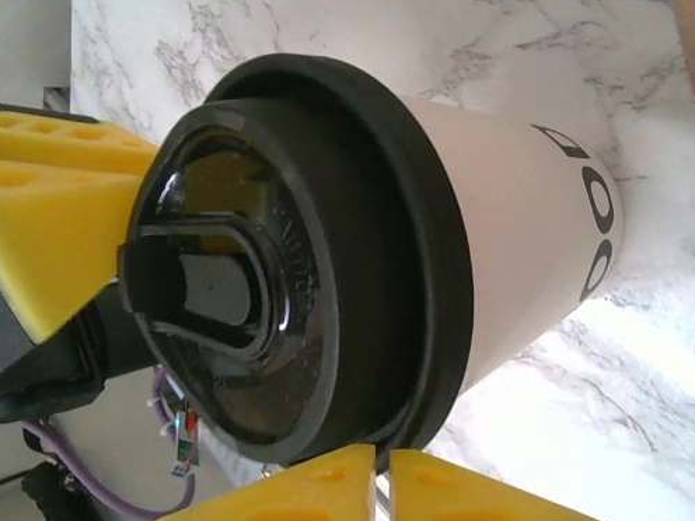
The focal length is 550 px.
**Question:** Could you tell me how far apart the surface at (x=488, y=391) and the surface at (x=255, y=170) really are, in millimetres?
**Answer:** 154 millimetres

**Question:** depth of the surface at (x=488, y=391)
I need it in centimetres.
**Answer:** 21.7 centimetres

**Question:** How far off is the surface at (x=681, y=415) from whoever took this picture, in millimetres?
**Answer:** 163 millimetres

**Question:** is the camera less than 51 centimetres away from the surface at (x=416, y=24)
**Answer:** yes

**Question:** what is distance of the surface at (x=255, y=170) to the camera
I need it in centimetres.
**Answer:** 10.0 centimetres

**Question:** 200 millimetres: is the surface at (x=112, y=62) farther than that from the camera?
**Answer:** yes

